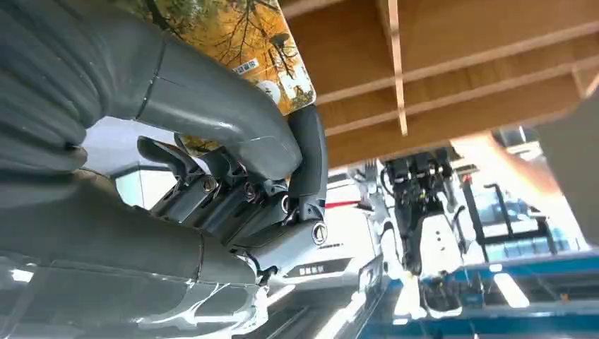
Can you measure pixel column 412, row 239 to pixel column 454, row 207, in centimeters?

Roughly 39.6 cm in a straight line.

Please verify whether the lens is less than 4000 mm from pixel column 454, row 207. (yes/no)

Yes

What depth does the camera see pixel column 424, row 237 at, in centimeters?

Maybe 195.9 cm.

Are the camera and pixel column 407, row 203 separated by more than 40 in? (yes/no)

Yes

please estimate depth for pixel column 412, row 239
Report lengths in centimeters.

About 201.5 cm.

